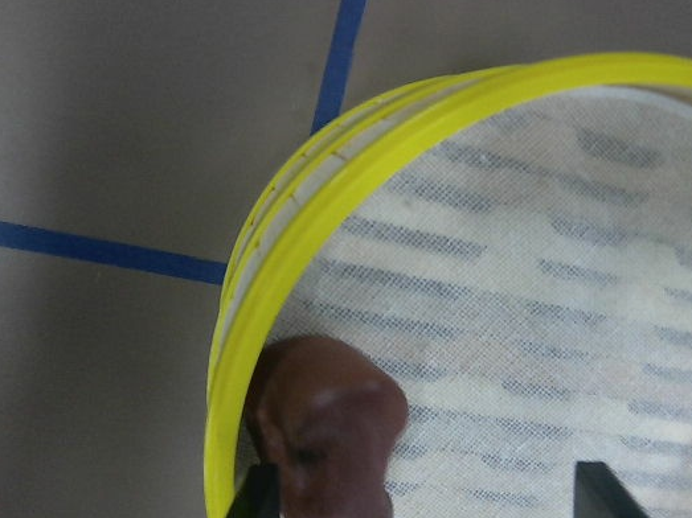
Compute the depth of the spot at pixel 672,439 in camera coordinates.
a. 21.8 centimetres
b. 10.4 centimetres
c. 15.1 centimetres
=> a
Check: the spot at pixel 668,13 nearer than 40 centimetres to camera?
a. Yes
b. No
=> a
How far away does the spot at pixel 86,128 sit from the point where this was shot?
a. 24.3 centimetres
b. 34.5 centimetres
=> a
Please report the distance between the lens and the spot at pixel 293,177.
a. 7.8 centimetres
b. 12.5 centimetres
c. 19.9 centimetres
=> c
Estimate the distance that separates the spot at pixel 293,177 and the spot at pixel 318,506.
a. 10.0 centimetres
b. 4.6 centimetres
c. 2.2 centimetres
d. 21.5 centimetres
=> a
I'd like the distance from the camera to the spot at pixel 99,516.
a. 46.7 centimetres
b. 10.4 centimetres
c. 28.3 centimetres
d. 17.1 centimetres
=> c
